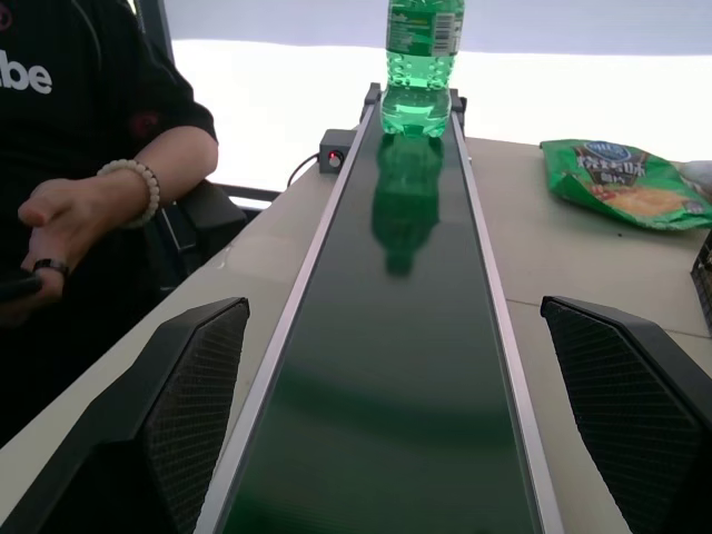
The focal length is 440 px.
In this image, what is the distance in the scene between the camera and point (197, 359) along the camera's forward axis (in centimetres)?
7.4

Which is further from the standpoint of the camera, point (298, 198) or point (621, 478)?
point (298, 198)

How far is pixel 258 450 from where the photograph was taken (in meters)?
0.13

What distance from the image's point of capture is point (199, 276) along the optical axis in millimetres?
334

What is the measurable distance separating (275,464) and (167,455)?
6.9 centimetres

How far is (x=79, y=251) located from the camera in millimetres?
404

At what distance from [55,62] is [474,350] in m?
0.60

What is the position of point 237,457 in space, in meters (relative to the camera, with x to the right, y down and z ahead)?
(-0.033, 0.054, 0.125)

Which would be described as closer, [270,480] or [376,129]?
[270,480]

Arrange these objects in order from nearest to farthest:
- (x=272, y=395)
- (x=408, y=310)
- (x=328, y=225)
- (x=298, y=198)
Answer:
(x=272, y=395) → (x=408, y=310) → (x=328, y=225) → (x=298, y=198)

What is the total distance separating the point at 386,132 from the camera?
1.368ft

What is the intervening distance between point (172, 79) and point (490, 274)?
594 mm

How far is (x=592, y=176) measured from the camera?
451mm

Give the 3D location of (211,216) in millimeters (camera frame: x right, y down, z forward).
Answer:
(-179, -67, 553)

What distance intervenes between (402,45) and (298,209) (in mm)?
168

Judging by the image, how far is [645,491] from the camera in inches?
2.62

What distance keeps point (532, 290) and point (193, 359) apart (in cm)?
29.0

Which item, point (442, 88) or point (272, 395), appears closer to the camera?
point (272, 395)

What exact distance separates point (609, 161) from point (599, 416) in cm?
47.4

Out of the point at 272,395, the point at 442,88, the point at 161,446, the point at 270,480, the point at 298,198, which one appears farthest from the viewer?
the point at 298,198

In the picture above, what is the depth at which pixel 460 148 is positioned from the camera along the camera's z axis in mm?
382

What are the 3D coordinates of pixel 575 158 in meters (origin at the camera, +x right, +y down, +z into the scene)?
(0.237, -0.119, 0.467)

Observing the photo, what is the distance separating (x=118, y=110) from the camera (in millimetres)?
594
